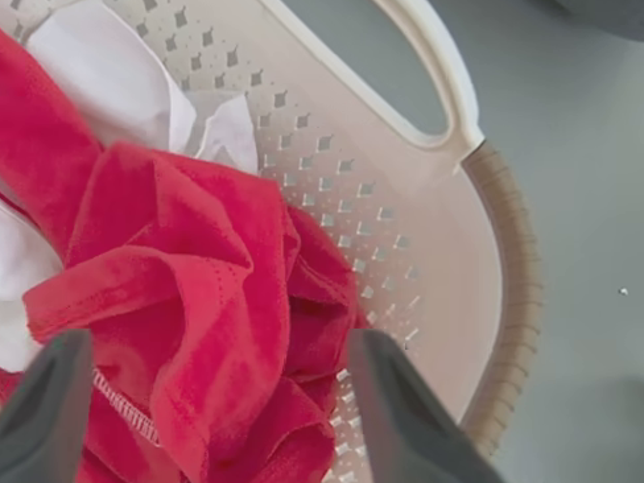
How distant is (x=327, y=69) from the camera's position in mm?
239

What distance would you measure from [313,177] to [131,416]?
0.403 feet

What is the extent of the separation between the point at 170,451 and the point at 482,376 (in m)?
0.10

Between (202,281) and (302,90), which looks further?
(302,90)

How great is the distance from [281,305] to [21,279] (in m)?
0.10

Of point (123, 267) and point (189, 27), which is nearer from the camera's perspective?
point (123, 267)

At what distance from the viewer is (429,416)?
0.09 meters

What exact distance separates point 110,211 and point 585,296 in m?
0.35

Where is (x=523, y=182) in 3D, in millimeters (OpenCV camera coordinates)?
(134, -39, 459)

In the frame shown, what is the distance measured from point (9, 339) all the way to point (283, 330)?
0.11 meters

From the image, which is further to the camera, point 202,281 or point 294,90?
point 294,90

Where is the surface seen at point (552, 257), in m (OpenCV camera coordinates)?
(0.150, 0.011, 0.450)

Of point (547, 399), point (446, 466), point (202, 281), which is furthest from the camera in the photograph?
point (547, 399)

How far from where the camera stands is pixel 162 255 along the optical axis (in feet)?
0.57

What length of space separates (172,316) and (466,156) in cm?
11.5

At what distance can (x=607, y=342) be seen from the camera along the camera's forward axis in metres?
0.45

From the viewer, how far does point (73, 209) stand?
0.23m

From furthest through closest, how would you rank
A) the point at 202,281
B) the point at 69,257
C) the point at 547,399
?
1. the point at 547,399
2. the point at 69,257
3. the point at 202,281

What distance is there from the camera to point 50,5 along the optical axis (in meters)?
0.23

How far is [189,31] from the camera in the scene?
0.25m

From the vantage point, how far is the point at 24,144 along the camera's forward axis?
0.23 m

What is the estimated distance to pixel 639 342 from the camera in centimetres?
46.3

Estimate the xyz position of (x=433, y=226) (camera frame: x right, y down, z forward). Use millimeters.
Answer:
(41, -6, 251)
